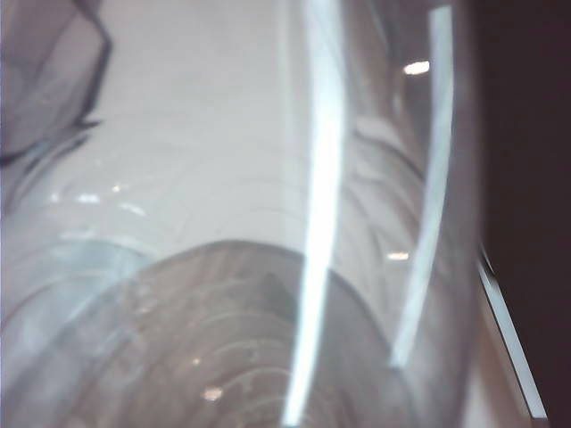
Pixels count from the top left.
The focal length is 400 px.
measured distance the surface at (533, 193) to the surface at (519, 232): 4.6 cm.
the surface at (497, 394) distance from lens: 42.4 cm.
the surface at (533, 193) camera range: 43.2 cm.
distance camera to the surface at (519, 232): 44.8 cm.
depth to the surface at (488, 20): 43.9 cm.
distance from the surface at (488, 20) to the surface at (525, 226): 22.7 cm.
